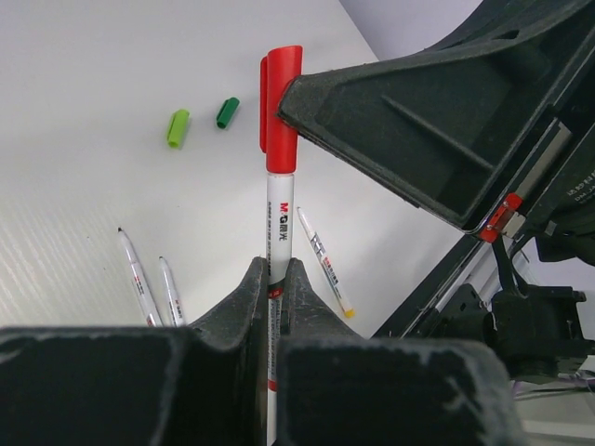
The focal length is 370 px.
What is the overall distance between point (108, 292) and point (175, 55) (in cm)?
26.5

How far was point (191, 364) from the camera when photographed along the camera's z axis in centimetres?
4.1

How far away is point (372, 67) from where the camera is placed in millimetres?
119

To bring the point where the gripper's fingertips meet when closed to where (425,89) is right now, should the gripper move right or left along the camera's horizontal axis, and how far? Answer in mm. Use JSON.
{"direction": "right", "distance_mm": 43}

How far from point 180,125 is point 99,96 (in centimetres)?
7.4

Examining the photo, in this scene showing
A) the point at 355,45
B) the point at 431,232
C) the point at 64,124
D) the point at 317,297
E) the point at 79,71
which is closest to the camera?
the point at 317,297

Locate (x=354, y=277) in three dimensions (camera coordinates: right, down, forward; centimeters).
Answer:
(6.6, 5.9, 41.3)

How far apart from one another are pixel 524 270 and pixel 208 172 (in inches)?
22.03

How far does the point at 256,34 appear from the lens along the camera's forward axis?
477 millimetres

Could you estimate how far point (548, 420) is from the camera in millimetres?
805

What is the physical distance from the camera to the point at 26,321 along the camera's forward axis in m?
0.244

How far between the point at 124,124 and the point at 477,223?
1.035 feet

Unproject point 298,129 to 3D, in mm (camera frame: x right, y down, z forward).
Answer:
(1, -32, 122)

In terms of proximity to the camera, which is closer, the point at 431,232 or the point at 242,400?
the point at 242,400

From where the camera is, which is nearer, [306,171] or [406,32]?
[306,171]

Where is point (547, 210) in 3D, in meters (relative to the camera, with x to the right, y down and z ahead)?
(0.092, -0.006, 0.133)

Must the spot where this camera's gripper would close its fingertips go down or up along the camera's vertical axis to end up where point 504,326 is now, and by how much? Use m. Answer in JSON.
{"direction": "down", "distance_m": 0.081}

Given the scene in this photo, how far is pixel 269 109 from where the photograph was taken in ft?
0.390

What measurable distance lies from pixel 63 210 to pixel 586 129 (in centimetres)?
32.3

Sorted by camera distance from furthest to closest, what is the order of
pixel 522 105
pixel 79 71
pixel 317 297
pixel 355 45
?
1. pixel 355 45
2. pixel 79 71
3. pixel 522 105
4. pixel 317 297

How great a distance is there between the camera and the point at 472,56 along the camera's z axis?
11.9cm

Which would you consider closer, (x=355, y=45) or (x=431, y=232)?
(x=431, y=232)

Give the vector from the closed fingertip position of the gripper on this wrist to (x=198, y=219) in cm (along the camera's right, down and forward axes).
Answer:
(-9.2, -2.4, 18.9)

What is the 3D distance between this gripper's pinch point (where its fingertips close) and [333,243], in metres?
0.268

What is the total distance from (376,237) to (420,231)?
92 mm

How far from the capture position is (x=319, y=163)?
450mm

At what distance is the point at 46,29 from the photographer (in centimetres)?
32.8
